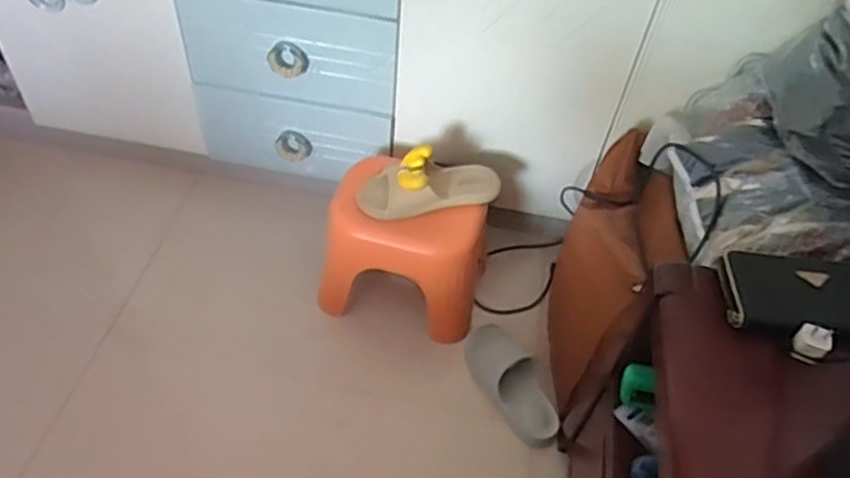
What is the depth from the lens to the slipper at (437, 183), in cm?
118.0
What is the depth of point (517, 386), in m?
1.19
